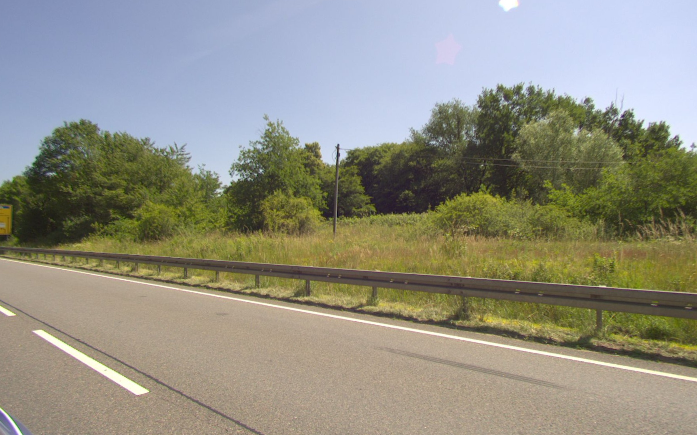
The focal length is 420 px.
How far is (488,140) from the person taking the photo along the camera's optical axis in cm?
4156

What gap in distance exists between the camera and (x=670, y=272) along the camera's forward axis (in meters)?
7.76

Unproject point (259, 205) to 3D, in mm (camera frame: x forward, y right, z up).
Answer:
(31423, -6690, 890)

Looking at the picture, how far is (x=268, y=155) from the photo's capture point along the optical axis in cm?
2998

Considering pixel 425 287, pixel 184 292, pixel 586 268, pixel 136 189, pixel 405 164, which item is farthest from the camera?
pixel 405 164

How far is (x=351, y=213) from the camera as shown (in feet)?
151

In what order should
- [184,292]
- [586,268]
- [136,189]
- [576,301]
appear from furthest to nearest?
[136,189] → [184,292] → [586,268] → [576,301]

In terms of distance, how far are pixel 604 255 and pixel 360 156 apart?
51649mm

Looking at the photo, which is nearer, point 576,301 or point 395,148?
point 576,301

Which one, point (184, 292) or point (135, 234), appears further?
point (135, 234)

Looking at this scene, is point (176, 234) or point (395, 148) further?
point (395, 148)

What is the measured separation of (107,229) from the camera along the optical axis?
35.4 meters

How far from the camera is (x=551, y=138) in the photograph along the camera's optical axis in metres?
36.2

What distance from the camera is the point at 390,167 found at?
50162 mm

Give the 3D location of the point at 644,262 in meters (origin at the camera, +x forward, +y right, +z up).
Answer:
(8.24, 5.90, -0.88)

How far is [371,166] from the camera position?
55.1 meters

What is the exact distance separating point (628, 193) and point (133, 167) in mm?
38162

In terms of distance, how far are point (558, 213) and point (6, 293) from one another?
2444cm

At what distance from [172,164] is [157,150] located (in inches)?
68.9

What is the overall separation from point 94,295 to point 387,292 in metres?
7.18

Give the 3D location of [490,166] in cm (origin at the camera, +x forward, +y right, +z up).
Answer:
(4678, 1600, 559)

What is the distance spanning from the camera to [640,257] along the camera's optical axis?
29.2 feet

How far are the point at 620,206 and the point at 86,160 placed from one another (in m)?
42.3
